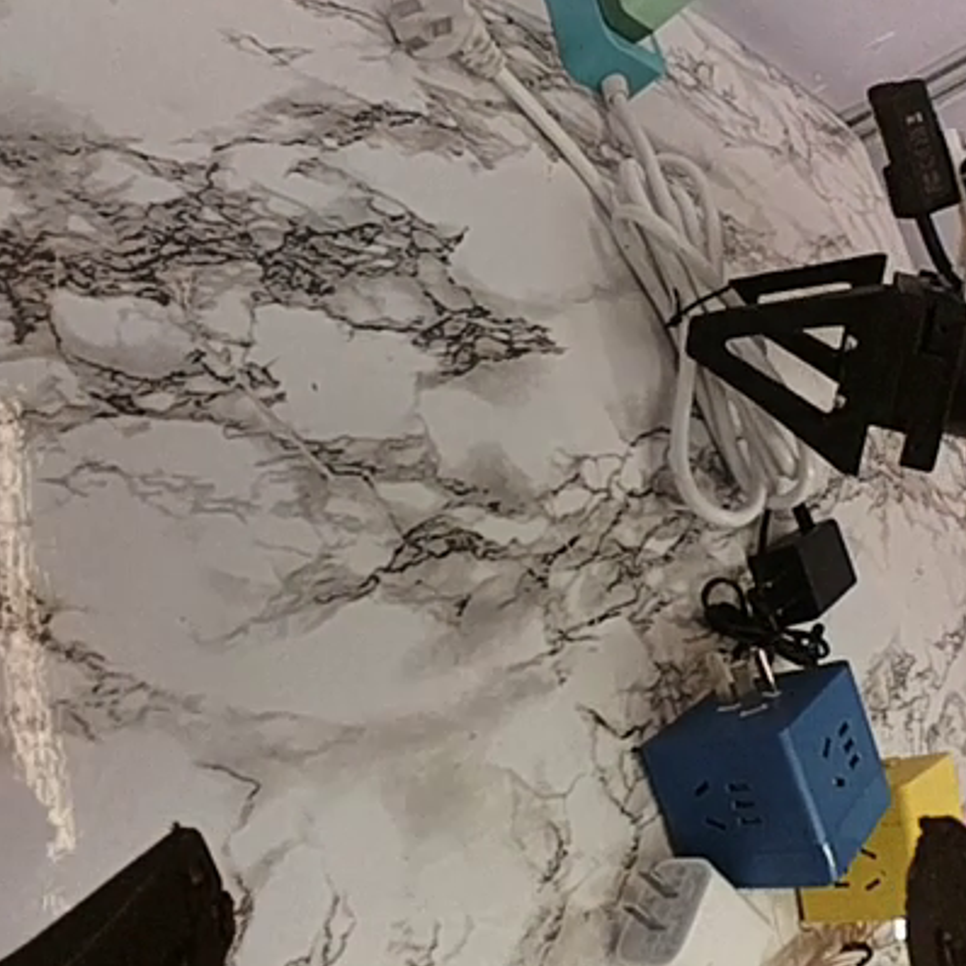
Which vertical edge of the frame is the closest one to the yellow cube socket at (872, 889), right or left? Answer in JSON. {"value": "right"}
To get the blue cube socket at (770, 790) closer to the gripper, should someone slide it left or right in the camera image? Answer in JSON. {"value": "left"}
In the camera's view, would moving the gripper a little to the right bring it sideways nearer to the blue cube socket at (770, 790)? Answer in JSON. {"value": "yes"}
